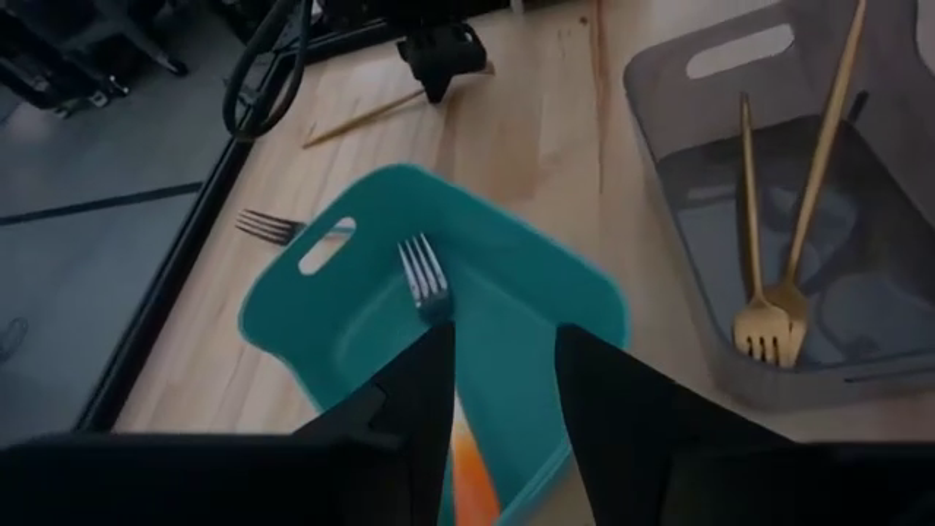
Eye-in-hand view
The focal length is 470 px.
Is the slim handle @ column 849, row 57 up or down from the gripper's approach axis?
up

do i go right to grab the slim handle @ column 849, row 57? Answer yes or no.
Yes

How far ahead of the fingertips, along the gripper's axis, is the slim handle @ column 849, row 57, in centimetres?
16.2

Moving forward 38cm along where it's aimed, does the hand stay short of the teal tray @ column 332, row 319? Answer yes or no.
No

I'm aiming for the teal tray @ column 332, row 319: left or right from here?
left

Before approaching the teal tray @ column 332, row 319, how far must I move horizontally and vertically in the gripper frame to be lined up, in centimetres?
left by 10.6 / down by 8.9

